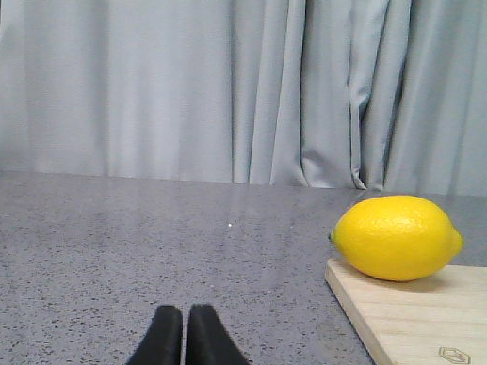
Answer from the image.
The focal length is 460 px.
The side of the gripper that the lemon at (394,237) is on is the right.
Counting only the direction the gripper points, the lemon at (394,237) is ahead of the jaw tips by 8.3 inches.
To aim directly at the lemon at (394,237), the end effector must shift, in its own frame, down.
